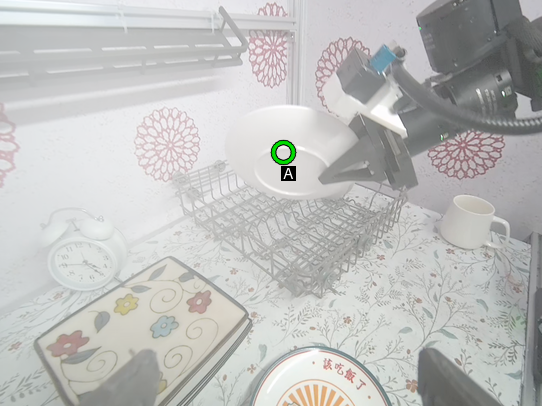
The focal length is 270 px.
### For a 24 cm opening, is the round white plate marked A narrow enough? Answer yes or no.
Yes

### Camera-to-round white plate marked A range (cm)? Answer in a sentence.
I'd estimate 32.0 cm.

